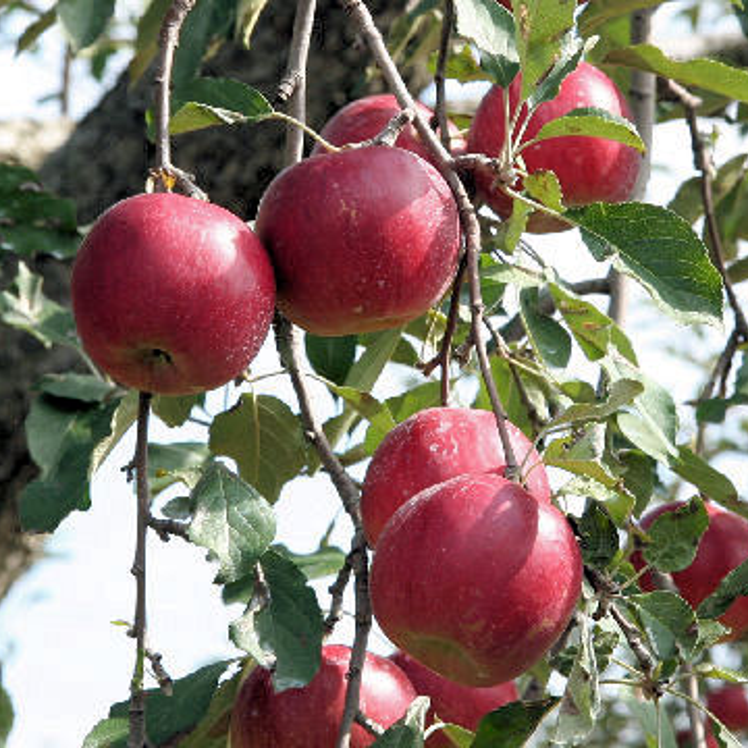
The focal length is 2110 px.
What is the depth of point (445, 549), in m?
0.748
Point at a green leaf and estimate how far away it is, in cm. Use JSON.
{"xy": [695, 73], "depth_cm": 93.6}
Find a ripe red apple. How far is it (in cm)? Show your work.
Pixel: (476, 578)
Opposite edges: (377, 618), (574, 539)
Size in pixels = √((574 − 377)² + (618 − 539)²) = 212 px
Real size ≈ 7.6 cm
Depth = focal length × real size ÷ size in pixels = 2110 × 7.6 ÷ 212 = 75.6 cm
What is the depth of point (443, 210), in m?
0.813
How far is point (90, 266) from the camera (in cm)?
78.7
